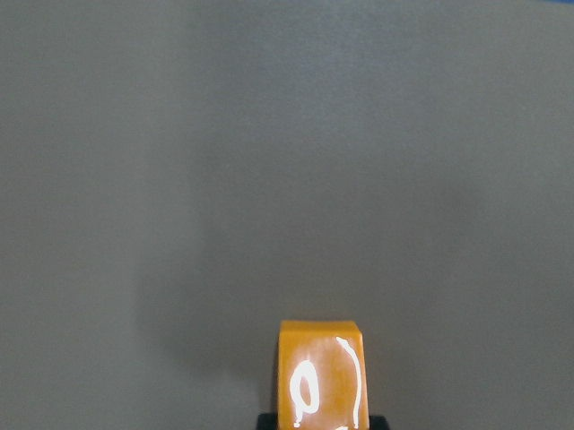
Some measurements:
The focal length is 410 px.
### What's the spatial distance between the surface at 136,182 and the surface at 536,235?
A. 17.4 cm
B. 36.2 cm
A.

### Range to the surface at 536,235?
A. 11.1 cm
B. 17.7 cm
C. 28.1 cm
B.

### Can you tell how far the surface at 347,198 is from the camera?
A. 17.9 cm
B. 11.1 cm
A.

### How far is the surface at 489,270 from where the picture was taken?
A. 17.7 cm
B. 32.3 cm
A.

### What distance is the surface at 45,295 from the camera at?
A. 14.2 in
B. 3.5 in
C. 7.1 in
C.

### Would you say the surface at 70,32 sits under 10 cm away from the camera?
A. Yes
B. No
B.

